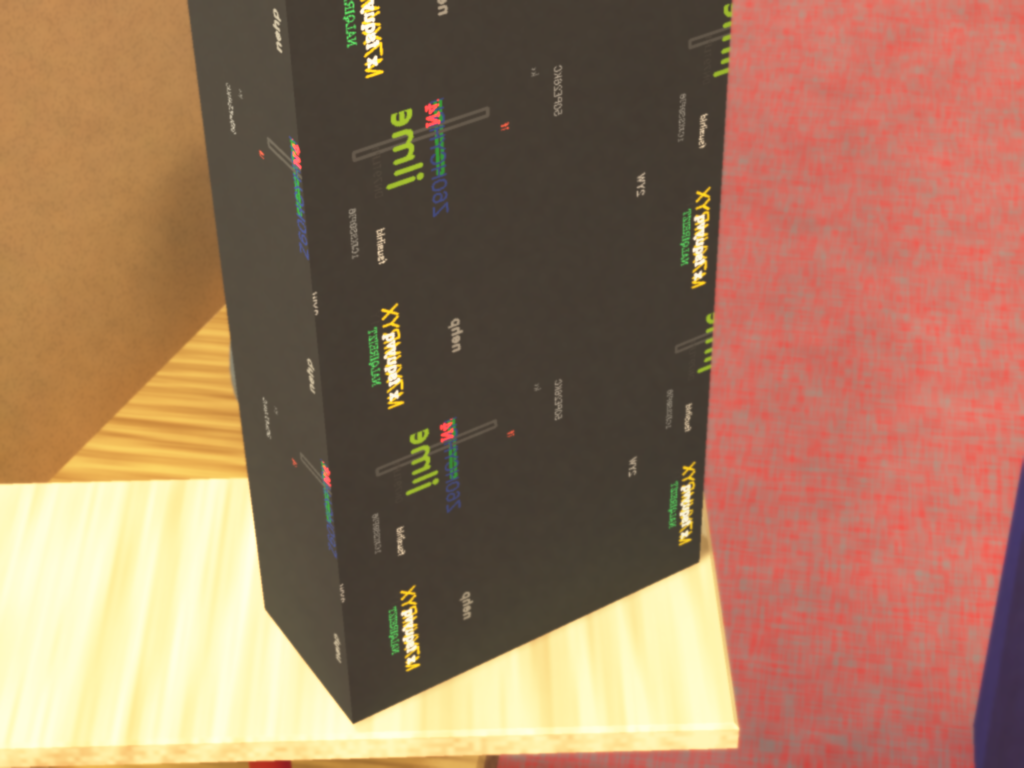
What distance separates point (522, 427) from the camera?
1.343 ft

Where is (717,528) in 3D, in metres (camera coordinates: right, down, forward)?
(0.184, 0.130, 1.798)

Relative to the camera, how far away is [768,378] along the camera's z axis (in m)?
1.968

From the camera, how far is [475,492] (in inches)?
16.22

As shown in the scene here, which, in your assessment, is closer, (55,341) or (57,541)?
(57,541)

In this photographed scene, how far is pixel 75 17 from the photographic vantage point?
0.687 m

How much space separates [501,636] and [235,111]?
0.460 ft

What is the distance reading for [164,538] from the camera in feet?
1.569

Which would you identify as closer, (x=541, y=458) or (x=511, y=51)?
(x=511, y=51)

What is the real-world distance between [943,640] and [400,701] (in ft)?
4.320

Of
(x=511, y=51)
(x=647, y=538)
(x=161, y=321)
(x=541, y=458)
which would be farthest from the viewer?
(x=161, y=321)

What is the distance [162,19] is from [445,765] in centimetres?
29.4

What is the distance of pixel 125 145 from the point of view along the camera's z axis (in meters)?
0.736

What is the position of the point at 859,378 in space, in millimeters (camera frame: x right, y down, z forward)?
(341, -5, 1966)

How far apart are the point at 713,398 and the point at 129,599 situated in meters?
1.510

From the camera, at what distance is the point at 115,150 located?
731 millimetres

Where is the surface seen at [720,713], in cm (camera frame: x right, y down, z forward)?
(4.5, 7.1, 43.2)

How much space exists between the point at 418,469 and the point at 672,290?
6.4 centimetres

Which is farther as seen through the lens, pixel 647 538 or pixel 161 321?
pixel 161 321

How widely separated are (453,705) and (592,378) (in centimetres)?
8.0

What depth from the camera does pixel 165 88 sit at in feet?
2.461

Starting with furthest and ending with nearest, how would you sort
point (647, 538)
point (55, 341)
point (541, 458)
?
point (55, 341)
point (647, 538)
point (541, 458)

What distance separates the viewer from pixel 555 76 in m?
0.364
